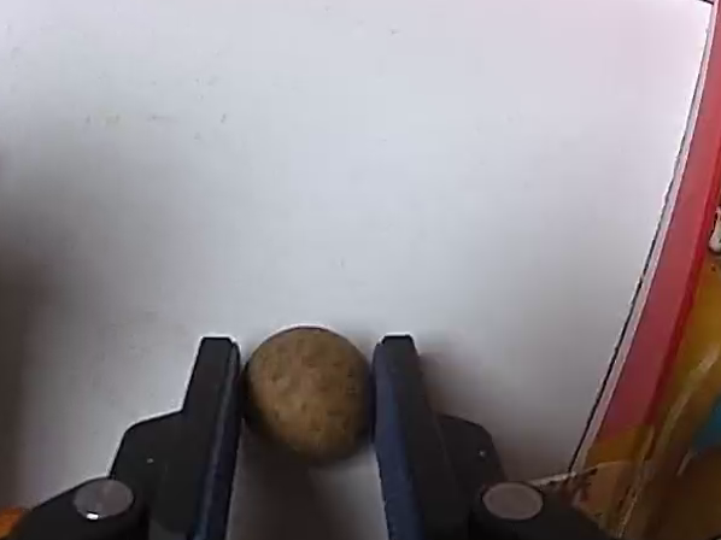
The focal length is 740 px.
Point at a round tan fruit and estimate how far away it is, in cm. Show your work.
Position in the image: (310, 392)
Edges: (308, 326), (308, 462)
Size in the image = 462 − 326 = 136 px
Real size ≈ 2.2 cm
Distance = focal length × real size / size in the image = 740 × 2.2 / 136 = 12.0 cm
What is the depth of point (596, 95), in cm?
15.4
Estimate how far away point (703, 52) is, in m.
0.154
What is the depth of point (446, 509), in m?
0.076
